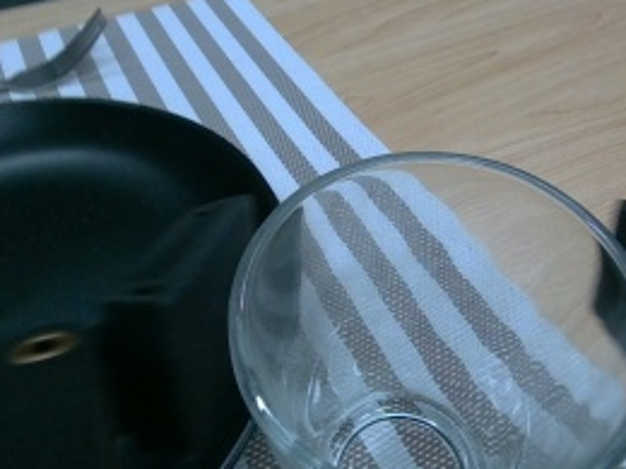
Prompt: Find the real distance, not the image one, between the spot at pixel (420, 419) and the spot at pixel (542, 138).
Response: 0.166 m

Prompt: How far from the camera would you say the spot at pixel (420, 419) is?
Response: 0.161 m

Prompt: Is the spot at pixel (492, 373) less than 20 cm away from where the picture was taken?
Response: yes

